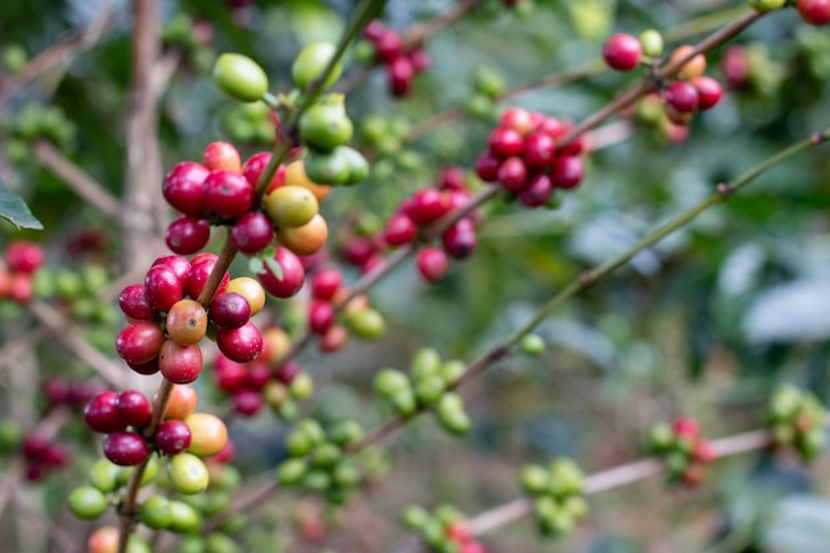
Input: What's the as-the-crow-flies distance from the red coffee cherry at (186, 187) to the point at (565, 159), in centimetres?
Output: Approximately 21.1 cm.
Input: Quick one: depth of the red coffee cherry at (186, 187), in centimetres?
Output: Approximately 35.5 cm.
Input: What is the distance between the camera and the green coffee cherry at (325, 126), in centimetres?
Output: Approximately 33.0 cm.
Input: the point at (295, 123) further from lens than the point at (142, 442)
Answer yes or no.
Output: No.
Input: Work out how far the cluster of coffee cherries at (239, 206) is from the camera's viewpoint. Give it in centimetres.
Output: Approximately 34.7 cm.
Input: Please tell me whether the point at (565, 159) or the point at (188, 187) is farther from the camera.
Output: The point at (565, 159).
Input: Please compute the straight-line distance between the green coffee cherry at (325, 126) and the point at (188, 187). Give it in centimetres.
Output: Approximately 4.9 cm.
